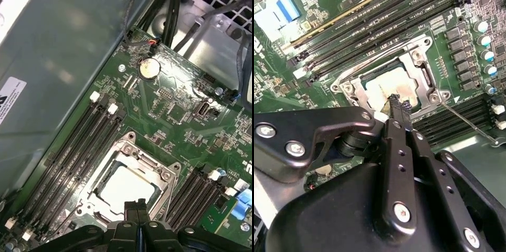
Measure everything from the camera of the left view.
Prompt: Of pixel (x=38, y=68) and the cpu cover at pixel (x=161, y=169), which is a longer way from the camera?
Response: The cpu cover at pixel (x=161, y=169)

Prompt: From the camera's point of view, is pixel (x=182, y=159) or pixel (x=32, y=109) farther away?
Response: Pixel (x=182, y=159)

Prompt: How far does the camera sit from pixel (x=83, y=146) in metres? Roughly is fine.
Response: Roughly 0.21 m

Prompt: I'm wondering how far pixel (x=23, y=240) is from the cpu cover at pixel (x=161, y=169). In metres, please. Roughly is fine.
Response: Roughly 0.16 m

Prompt: What distance is pixel (x=23, y=240) from the camera at in metres? Roughly is fine.
Response: Roughly 0.21 m

Prompt: Tell me the distance from the camera to pixel (x=244, y=141). In metres, please. Roughly is fine.
Response: Roughly 0.21 m

Prompt: What depth does the camera see pixel (x=95, y=139) at in metres? Roughly is fine.
Response: Roughly 0.21 m

